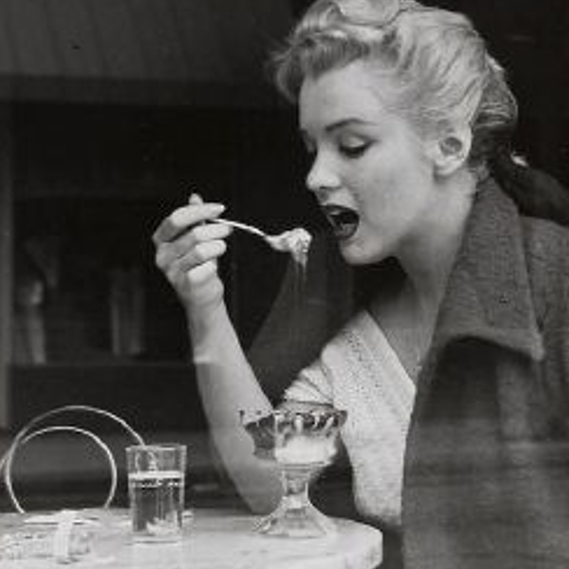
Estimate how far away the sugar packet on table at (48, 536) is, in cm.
230.3
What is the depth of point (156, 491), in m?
2.39
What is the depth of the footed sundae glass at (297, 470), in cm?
240.0
